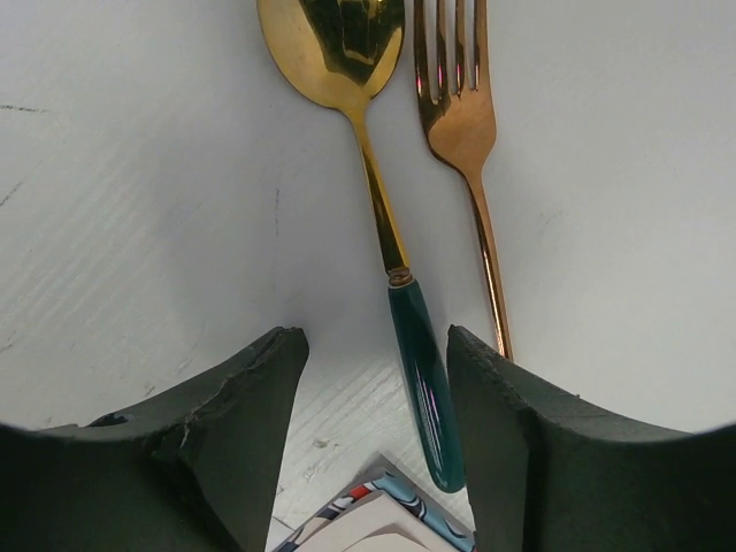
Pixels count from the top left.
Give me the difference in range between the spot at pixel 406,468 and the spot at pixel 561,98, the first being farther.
Approximately 2.8 centimeters.
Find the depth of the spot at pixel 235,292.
Around 14.5 centimeters.
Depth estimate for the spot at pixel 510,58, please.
I'd estimate 13.9 centimeters.
